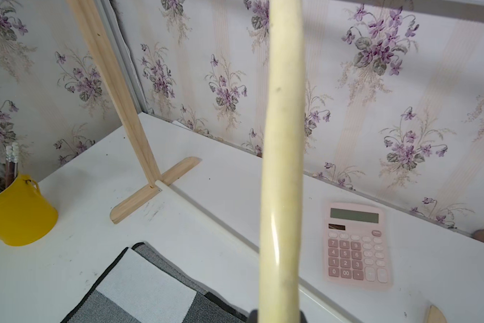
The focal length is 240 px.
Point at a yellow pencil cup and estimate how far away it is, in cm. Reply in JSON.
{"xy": [18, 216], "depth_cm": 43.0}
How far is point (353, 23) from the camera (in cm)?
42.0
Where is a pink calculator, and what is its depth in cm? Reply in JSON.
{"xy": [354, 258], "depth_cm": 45.2}
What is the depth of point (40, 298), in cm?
40.5
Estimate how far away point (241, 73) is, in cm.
57.5
